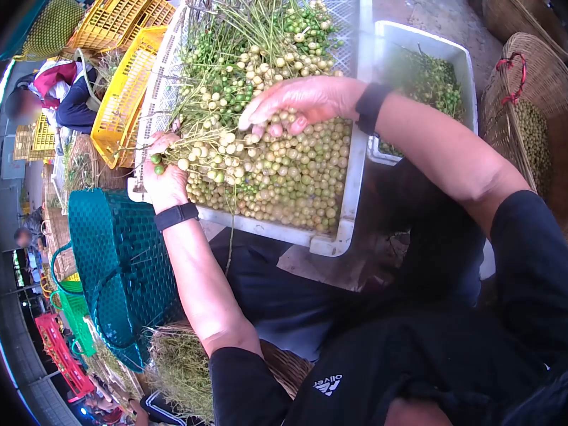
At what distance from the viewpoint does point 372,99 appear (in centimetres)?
20.9

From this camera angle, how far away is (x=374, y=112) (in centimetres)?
21.4

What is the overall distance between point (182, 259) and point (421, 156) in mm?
317

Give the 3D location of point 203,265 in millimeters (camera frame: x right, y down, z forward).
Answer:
(-108, 70, 272)

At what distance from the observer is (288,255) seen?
74.8 centimetres

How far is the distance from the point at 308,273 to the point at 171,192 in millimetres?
572

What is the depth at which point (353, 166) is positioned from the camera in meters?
0.32

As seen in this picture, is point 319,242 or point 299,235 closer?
point 319,242

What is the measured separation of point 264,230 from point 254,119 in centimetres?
19.7

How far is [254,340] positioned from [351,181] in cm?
27.8

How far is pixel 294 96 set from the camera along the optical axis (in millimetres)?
228

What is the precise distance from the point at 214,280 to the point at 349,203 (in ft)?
0.75

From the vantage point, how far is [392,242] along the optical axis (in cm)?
63.4

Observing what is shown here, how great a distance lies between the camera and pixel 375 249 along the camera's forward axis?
654 millimetres

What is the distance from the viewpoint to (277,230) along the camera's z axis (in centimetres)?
38.0

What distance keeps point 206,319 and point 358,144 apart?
0.34m

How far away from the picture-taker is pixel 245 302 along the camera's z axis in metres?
0.33

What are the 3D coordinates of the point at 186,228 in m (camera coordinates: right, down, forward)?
(-0.131, 0.022, 0.272)

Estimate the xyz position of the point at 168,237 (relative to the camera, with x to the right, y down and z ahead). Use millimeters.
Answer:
(-160, 34, 271)
